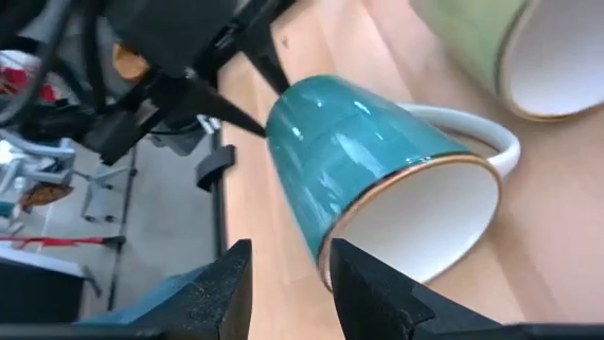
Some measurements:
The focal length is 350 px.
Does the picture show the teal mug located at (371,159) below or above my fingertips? Above.
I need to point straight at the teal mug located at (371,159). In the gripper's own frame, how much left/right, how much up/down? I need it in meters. right: 0.032, then up: 0.020
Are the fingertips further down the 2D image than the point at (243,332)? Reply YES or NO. NO.
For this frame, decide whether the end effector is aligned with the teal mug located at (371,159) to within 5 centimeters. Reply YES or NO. YES.
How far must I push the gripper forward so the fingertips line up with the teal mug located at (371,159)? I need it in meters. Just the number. 0.035
